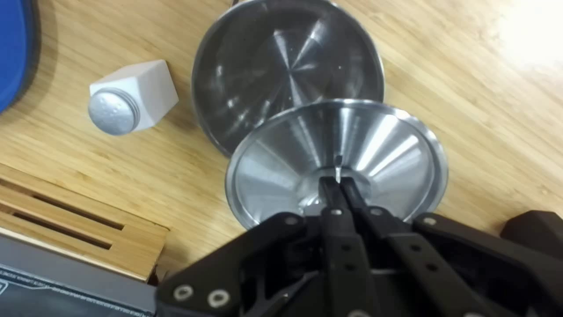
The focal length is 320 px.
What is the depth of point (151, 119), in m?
0.221
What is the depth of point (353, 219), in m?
0.129
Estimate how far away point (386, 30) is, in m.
0.228
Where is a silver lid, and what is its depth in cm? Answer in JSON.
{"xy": [273, 171], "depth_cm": 17.5}
